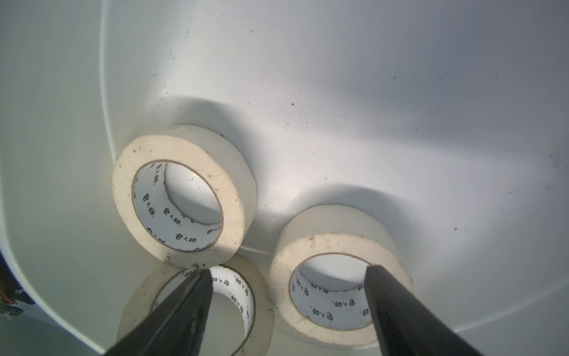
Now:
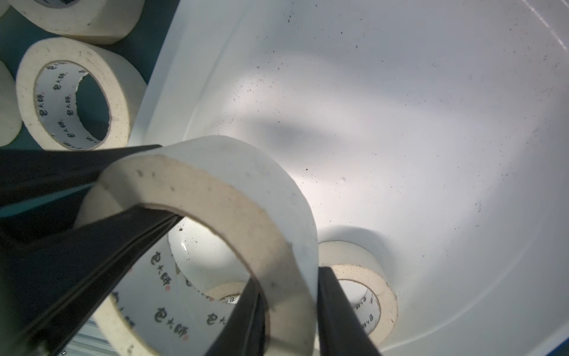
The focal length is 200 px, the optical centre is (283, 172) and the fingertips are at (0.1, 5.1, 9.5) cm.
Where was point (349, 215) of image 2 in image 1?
[351, 171]
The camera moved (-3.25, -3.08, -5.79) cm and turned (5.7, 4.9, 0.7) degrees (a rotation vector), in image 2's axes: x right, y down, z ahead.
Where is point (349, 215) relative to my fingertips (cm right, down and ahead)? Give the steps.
Same point in image 1: (351, 171)
Lens distortion: small, but non-square pixels can throw off triangulation
Depth by eye ≈ 22.7 cm
Right of the camera ≈ 7.5 cm
Down from the camera ≈ 4.6 cm
Offset = (right, down, depth) - fingertips = (7.5, 4.6, 22.7) - (0.1, 5.1, 9.5) = (7.4, -0.5, 13.2) cm
Is that point where the fingertips would close? no
